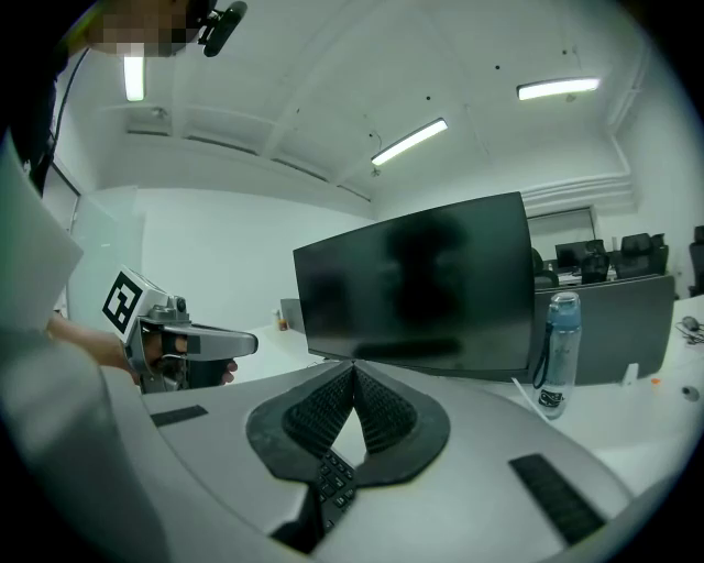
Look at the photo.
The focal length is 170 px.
> Depth-wise, pixel (x=502, y=298) or pixel (x=314, y=350): which comes first?
pixel (x=502, y=298)
> Please report the distance between the lens and pixel (x=260, y=353).
32.4 in
> Relative to the camera, is pixel (x=385, y=427) farther off than pixel (x=400, y=184)? (Y/N)
N
> Along the viewing direction, how far away is pixel (x=232, y=187)?
75.7 in
> I'd like the distance from the camera to pixel (x=341, y=142).
95.7 in
> Pixel (x=502, y=298) from pixel (x=400, y=184), distance?
151.2 in
